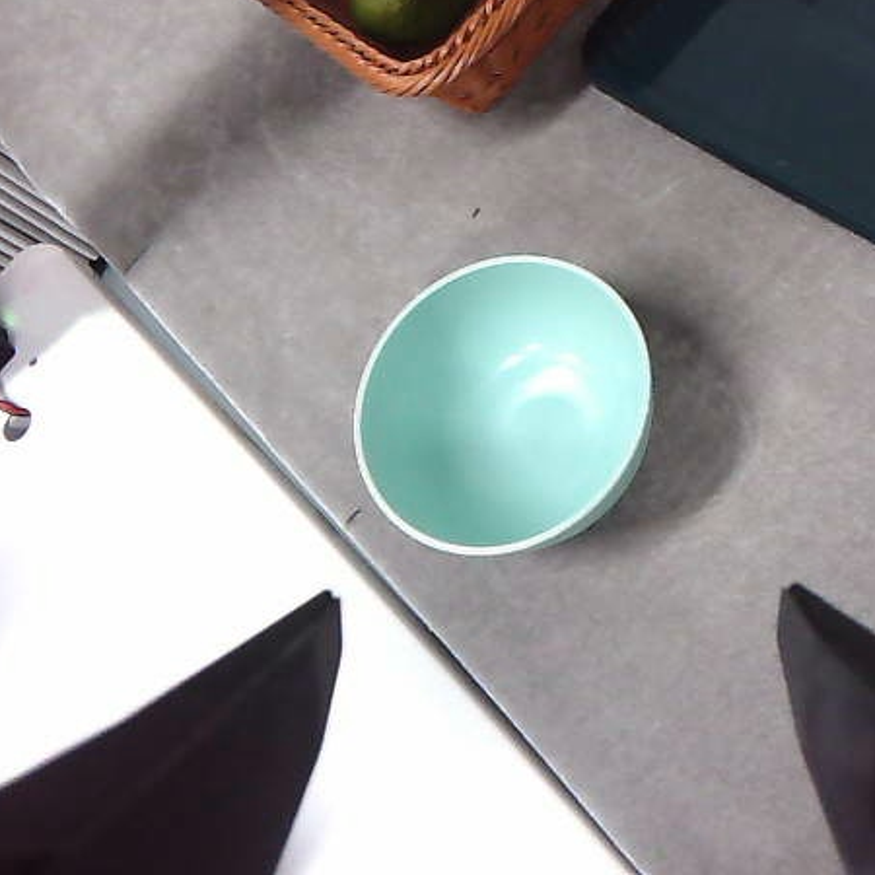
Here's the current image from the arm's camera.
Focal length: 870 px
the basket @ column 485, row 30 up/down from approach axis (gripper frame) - 3.4 in up
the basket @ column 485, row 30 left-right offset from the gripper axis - 1.3 in left
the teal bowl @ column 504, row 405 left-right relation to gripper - left
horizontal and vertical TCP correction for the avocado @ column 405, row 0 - 3.0 in left, 4.0 in up
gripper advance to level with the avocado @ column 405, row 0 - 15.2 in
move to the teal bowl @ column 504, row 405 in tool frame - 0.9 in left, 2.7 in down, 10.1 in forward
